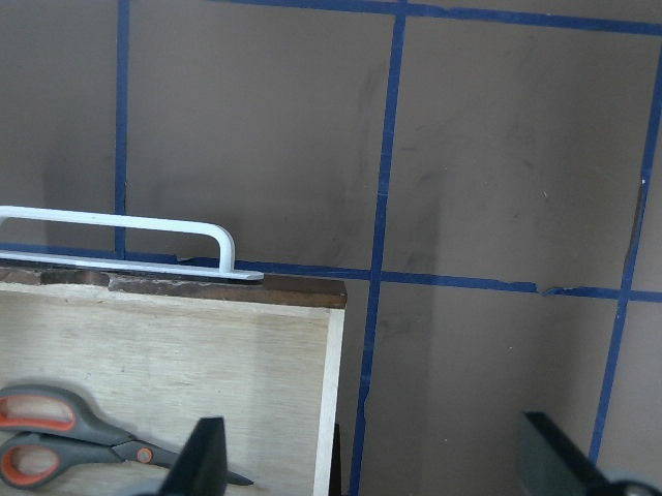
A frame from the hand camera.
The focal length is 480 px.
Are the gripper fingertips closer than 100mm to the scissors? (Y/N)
N
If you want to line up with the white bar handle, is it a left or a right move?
left
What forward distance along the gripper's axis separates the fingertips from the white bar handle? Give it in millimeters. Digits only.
151
